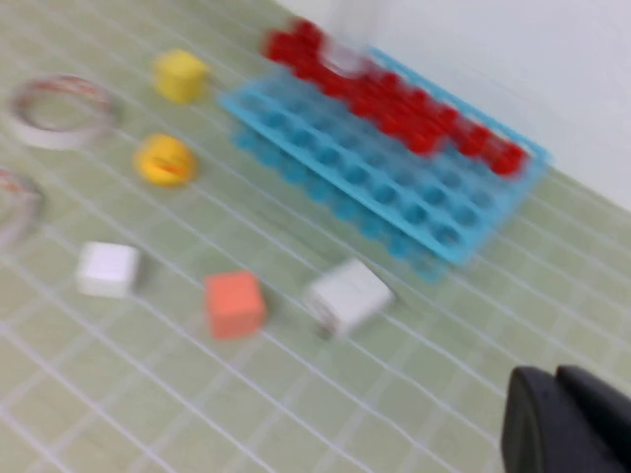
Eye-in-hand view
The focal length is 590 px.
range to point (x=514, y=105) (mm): 635
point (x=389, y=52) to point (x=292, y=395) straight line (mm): 431
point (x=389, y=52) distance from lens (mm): 687
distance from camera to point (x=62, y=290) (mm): 450
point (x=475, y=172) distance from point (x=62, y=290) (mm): 349
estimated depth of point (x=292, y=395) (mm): 431
